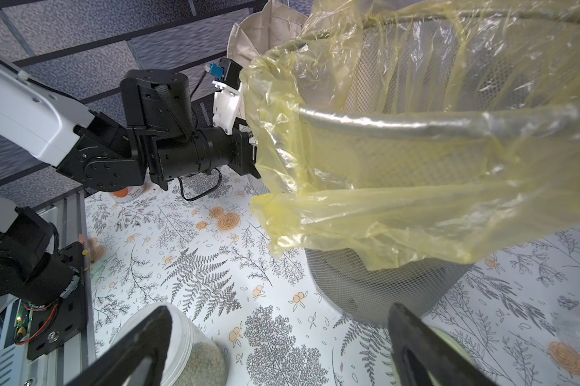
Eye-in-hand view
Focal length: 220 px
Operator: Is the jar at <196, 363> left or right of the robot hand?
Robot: Left, no doubt.
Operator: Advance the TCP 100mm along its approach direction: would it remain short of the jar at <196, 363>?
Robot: no
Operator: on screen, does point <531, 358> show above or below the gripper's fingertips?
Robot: Point <531, 358> appears below the gripper's fingertips in the 2D image.
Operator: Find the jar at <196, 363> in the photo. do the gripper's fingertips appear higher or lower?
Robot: In the photo, the gripper's fingertips appear higher than the jar at <196, 363>.
